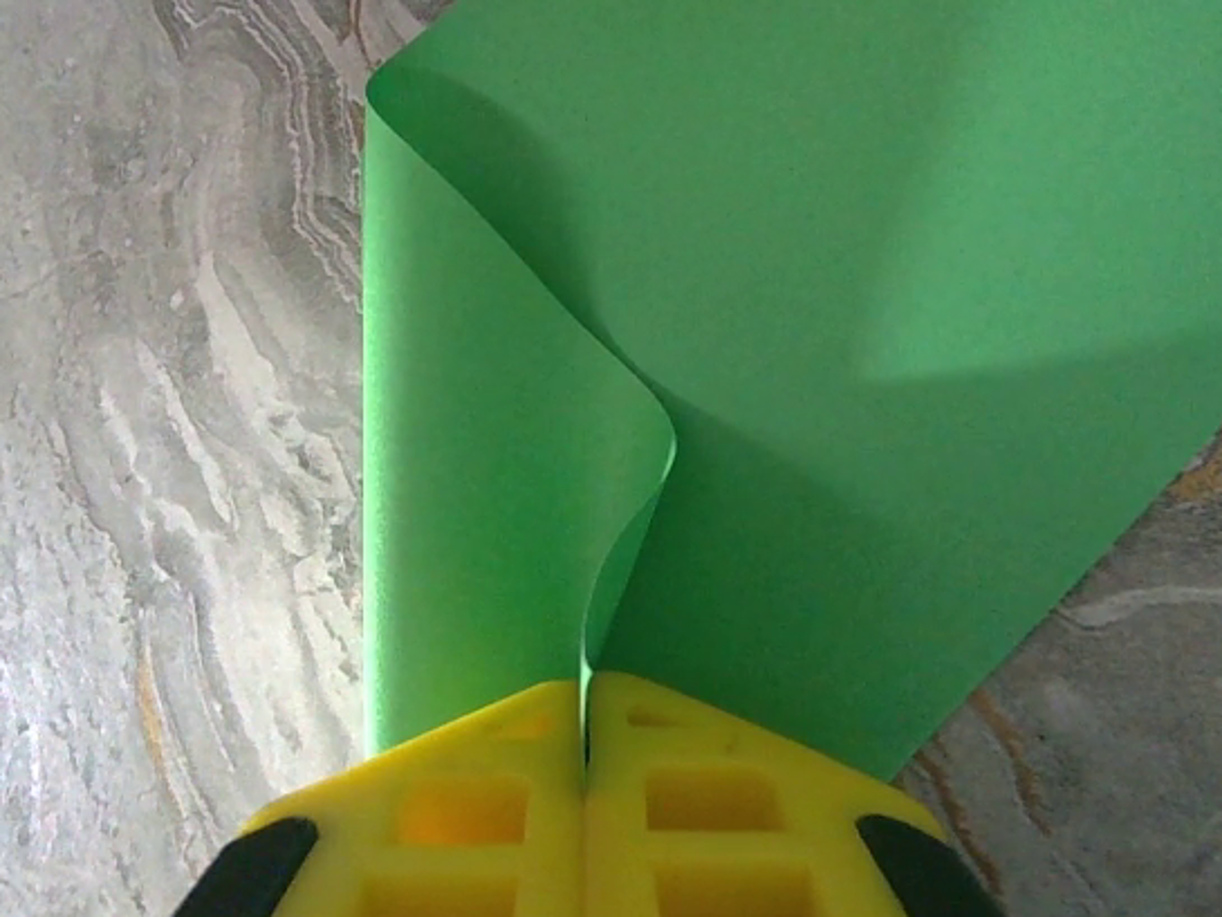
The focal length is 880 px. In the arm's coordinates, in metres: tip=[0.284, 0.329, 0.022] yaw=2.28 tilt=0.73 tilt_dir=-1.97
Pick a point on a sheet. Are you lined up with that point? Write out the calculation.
Sheet: at (866, 189)
Going straight down, the gripper lands at: (596, 718)
Error right in the picture ≈ 0.033 m
Error up in the picture ≈ 0.054 m
Picture right, in the arm's axes = (cos(yaw), sin(yaw)) = (cos(2.28), sin(2.28)) = (-0.651, 0.759)
Picture up, in the arm's axes = (-sin(yaw), cos(yaw)) = (-0.759, -0.651)
Move = error right × picture right + error up × picture up = 0.033 × (-0.651, 0.759) + 0.054 × (-0.759, -0.651) = (-0.062, -0.010) m
Target = tip + move = (0.284, 0.329) + (-0.062, -0.010) = (0.222, 0.319) m
Length of the move = √((-0.062)² + (-0.010)²) = 0.063 m
Lined up (within 0.02 m)? 0.063 ≥ 0.02, so no
